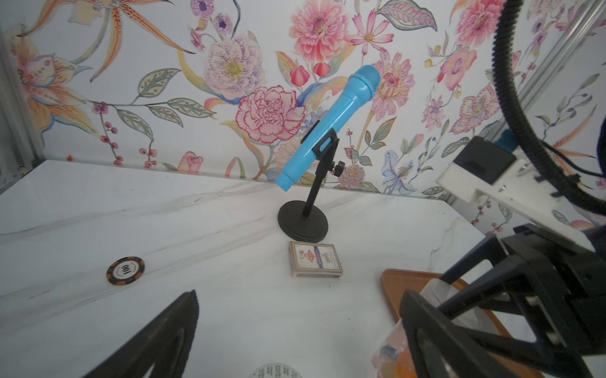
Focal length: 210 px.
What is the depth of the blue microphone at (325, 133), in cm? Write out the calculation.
Physical size ≈ 23.1 cm
Edges: (283, 189), (375, 68)
Size in the image = sqrt((375 - 283)^2 + (189 - 68)^2) = 152 px
Depth = focal length * physical size / size in the image = 210 * 23.1 / 152 = 31.9 cm
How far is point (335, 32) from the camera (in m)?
0.445
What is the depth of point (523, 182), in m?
0.141
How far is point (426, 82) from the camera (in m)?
0.564
